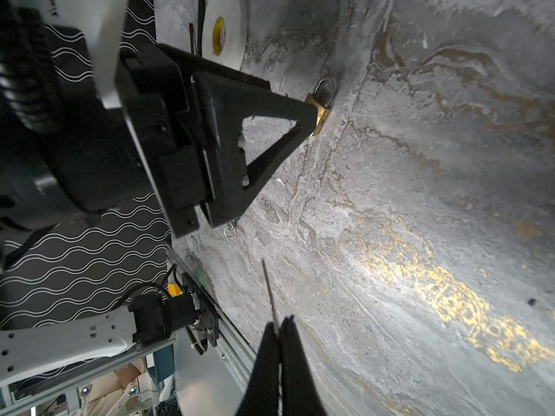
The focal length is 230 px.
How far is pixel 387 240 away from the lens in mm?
164

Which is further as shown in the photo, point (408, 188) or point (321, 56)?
point (321, 56)

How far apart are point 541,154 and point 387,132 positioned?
0.239ft

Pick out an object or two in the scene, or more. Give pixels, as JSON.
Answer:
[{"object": "thin metal key", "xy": [270, 288]}]

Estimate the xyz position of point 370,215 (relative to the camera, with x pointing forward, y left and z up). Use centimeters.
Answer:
(17.2, -6.9, -0.5)

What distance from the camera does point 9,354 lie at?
0.280 m

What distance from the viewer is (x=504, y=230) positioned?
4.50 inches

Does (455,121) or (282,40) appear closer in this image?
(455,121)

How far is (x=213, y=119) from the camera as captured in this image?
0.096 meters

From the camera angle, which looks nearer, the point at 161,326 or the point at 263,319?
the point at 263,319

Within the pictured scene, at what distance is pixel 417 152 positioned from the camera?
0.464ft

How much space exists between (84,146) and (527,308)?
0.704ft

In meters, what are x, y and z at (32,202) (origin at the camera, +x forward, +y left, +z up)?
(0.096, 0.100, 0.002)

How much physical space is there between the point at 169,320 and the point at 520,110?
0.547 m

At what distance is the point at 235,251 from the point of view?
1.189ft

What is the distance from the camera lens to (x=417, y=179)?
0.469 feet

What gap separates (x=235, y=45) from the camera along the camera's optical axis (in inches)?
10.88

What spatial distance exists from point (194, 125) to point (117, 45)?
0.037m
